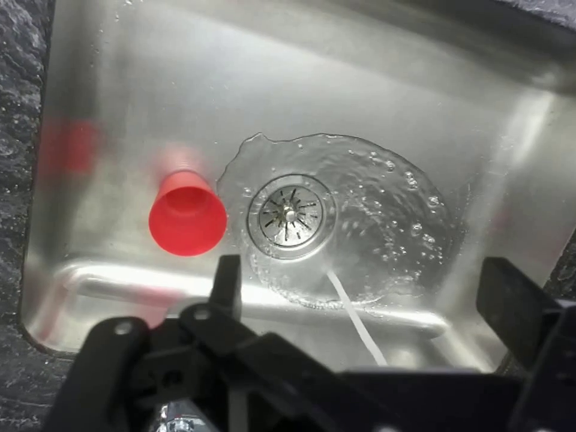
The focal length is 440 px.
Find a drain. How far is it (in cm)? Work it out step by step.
Position in the image: (291, 212)
Opposite edges: (248, 217), (335, 217)
Size in the image = 335 - 248 = 87 px
Real size: about 10.9 cm
Distance from the camera = focal length * real size / size in the image = 440 * 10.9 / 87 = 55.1 cm
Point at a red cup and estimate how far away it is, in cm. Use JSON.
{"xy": [188, 213], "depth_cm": 51.5}
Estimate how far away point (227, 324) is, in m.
0.11
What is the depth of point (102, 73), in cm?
44.2
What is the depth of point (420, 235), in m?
0.59
